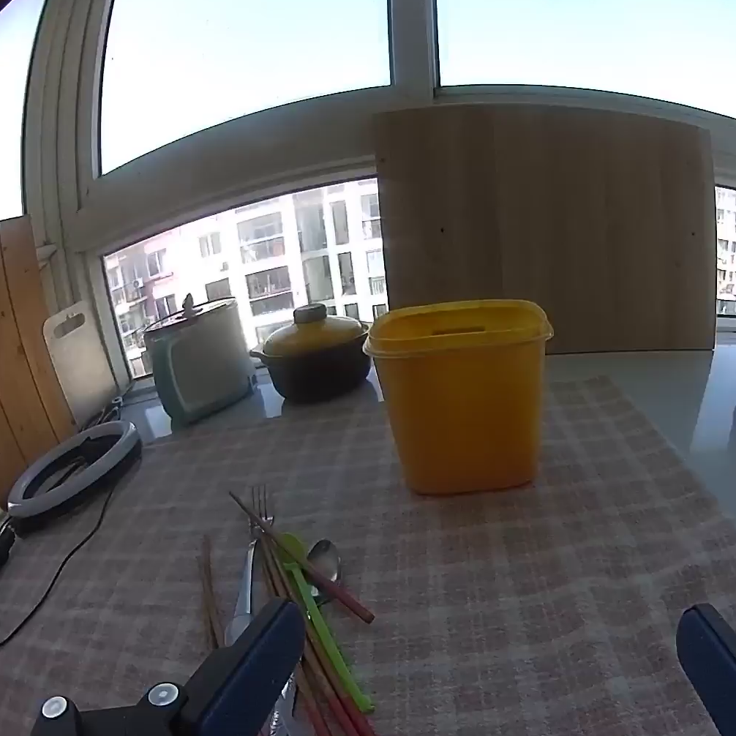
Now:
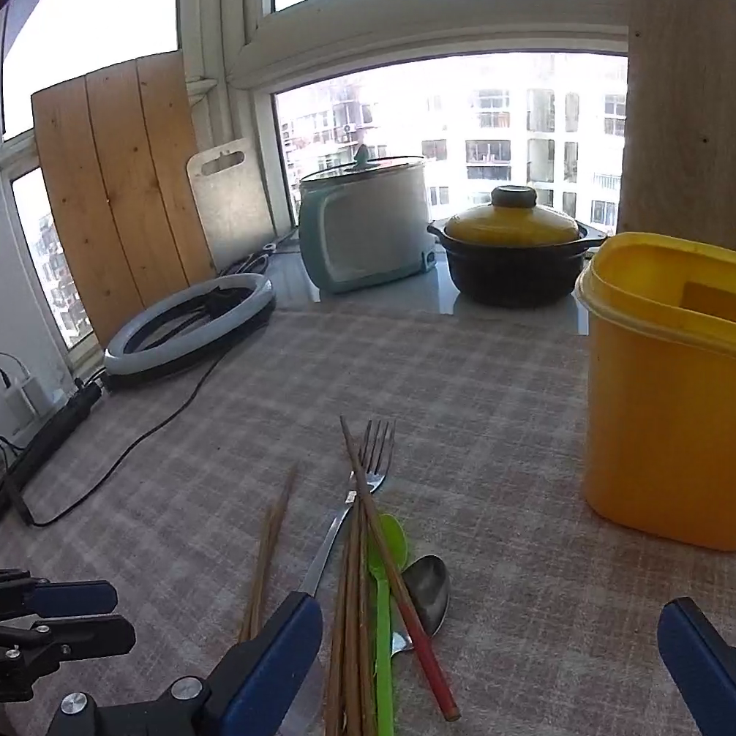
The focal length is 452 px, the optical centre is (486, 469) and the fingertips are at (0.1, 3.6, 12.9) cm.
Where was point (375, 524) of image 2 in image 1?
[279, 540]
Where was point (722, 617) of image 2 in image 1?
[527, 519]
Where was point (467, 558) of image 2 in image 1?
[345, 542]
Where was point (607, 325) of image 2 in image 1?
[386, 361]
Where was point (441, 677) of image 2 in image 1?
[357, 604]
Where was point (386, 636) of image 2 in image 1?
[311, 598]
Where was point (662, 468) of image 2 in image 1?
[445, 440]
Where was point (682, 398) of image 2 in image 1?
[439, 388]
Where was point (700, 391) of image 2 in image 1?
[447, 379]
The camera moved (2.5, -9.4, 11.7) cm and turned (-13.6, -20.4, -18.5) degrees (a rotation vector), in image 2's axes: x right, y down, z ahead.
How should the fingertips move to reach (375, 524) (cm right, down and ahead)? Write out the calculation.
Match in image 1: (279, 540)
Lens distortion: large, but it mostly cancels out here
Corrected for the turn = (279, 540) rotated by (13.6, 20.4, 18.5) degrees = (456, 392)
Disparity in y = 392 − 524 = -132 px
Pixels from centre = 392 − 469 = -77 px
Depth = (focal length × move down − pixels from centre × move ahead) ÷ disparity = (452 × (-9.4) − (-77) × 11.7) ÷ (-132) = (-4248.8 − (-900.9)) ÷ (-132) = -3347.9 ÷ (-132) = 25.4 cm
Right of the camera ≈ -6.4 cm
Down from the camera ≈ 3.1 cm
From the fingertips = (right, down, depth) − fingertips = (-6.4, 3.1, 25.4) − (0.1, 3.6, 12.9) = (-6.5, -0.5, 12.5) cm
Between the fingers? no
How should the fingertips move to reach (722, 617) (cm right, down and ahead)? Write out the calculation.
Match in image 1: (527, 519)
Lens distortion: too large to triangulate
Depth ≈ 21.1 cm
Right of the camera ≈ 12.8 cm
Down from the camera ≈ 8.0 cm
From the fingertips = (right, down, depth) − fingertips = (12.8, 8.0, 21.1) − (0.1, 3.6, 12.9) = (12.7, 4.4, 8.2) cm
Between the fingers? no
